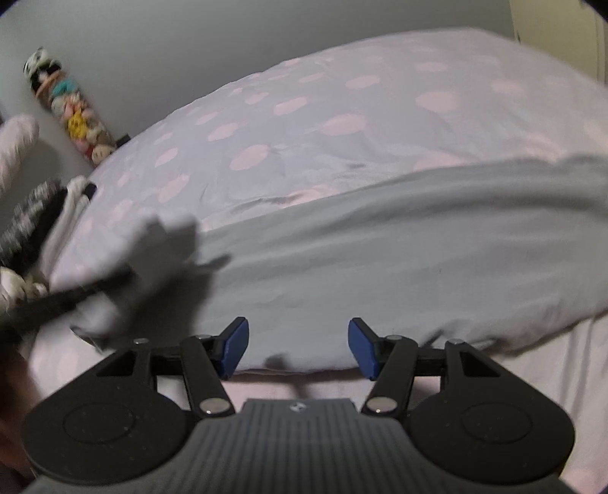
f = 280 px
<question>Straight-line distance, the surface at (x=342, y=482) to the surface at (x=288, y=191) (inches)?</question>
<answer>~11.5 in</answer>
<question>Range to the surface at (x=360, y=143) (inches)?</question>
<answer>~12.6 in</answer>
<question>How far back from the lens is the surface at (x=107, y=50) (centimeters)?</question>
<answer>~115.5 cm</answer>
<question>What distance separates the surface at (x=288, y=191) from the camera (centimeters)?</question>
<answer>~30.7 cm</answer>
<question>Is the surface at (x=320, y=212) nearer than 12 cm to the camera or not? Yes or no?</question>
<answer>no</answer>
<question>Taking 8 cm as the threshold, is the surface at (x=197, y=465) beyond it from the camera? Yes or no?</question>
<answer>no</answer>
